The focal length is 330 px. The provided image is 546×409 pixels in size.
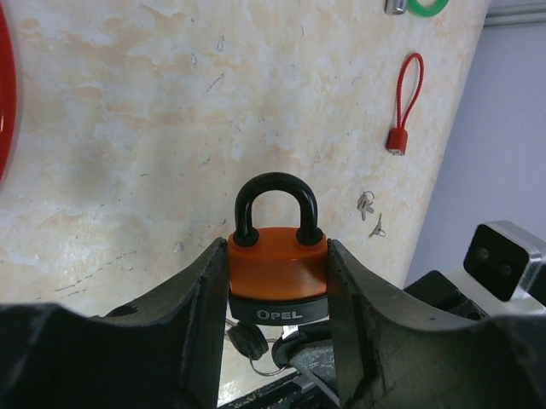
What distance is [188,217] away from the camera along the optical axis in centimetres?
24.2

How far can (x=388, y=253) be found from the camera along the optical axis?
587mm

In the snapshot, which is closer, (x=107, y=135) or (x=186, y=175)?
(x=107, y=135)

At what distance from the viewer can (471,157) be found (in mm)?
700

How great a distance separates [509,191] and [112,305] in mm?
723

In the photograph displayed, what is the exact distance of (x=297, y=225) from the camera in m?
0.350

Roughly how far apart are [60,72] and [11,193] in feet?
0.209

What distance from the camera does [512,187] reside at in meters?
0.651

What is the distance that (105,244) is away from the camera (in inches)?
7.93

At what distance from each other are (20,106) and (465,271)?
0.286 m

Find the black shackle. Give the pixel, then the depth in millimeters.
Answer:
(275, 203), 314 millimeters

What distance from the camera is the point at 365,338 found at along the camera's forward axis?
0.256 feet

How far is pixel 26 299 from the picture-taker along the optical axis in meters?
0.177

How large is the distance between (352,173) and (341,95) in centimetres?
10.1

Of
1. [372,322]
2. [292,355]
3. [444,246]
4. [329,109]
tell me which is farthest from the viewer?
[444,246]

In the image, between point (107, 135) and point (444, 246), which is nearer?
point (107, 135)

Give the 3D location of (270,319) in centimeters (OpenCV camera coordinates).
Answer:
(-0.3, 4.9, 14.3)

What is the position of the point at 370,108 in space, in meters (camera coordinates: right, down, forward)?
(0.114, -0.118, 0.405)
